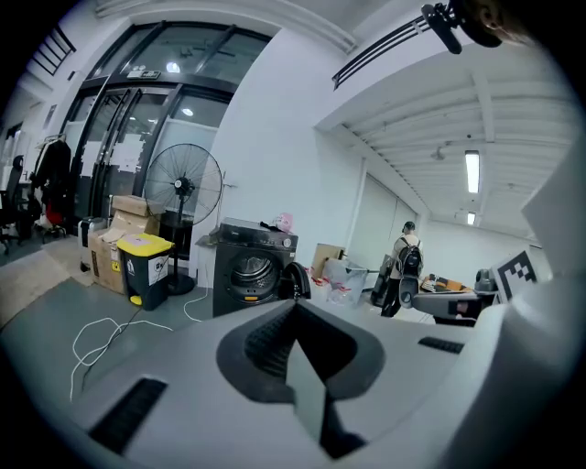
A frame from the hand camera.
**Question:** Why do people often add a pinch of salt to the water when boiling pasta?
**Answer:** Salting the water seasons the pasta as it cooks, so it tastes less bland.

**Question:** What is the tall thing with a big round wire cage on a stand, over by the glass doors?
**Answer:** It is a large pedestal fan.

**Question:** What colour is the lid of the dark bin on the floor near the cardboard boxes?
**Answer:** Yellow.

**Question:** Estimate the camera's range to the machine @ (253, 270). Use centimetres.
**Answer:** approx. 126cm

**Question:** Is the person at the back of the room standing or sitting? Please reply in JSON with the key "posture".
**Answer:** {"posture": "standing"}

